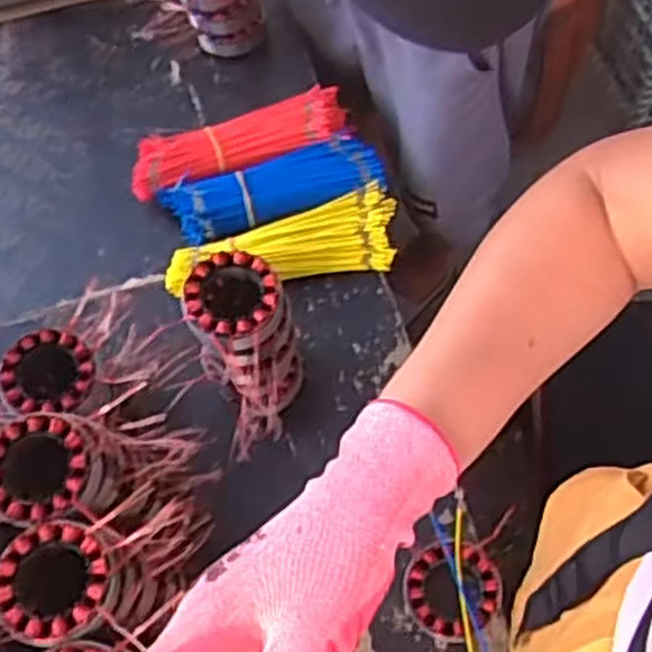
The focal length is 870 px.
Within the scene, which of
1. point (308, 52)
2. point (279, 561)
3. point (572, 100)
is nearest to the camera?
point (279, 561)

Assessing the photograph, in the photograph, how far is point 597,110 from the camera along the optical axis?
156.6cm

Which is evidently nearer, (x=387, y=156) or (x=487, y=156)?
(x=487, y=156)

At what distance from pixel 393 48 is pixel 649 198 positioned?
518 mm

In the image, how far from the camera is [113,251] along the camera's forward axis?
0.975 meters

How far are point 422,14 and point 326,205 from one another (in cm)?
22.6

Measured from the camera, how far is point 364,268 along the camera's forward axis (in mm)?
948

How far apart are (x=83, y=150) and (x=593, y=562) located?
0.748 m

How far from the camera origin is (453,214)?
106.1cm

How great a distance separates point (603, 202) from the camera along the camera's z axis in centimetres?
40.6

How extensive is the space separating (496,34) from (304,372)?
0.393 m

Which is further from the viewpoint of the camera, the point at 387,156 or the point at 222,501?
the point at 387,156

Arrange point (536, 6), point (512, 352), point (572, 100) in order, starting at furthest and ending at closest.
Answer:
point (572, 100)
point (536, 6)
point (512, 352)

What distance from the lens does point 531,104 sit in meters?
1.525

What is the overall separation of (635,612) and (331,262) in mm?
534

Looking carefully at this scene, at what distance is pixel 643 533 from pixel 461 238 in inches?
25.62

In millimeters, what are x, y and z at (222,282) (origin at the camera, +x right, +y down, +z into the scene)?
(-94, -40, 793)

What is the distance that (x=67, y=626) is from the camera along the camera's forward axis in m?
0.625

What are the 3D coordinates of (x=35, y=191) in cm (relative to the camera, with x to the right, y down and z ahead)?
(-33.9, -15.7, 101.8)

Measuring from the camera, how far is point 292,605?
30.7 centimetres

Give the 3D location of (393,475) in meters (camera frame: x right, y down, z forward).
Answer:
(0.026, 0.058, 0.335)

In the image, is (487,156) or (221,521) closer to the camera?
(221,521)

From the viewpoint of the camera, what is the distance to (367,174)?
0.958m
